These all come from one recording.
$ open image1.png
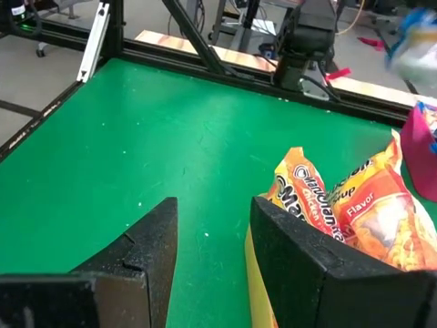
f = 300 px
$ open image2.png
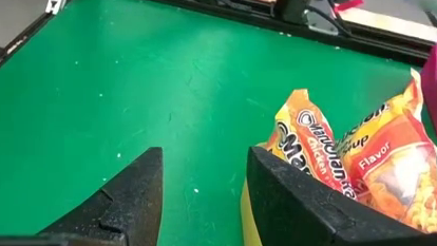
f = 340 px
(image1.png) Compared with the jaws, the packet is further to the right in the image.
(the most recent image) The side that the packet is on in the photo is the right.
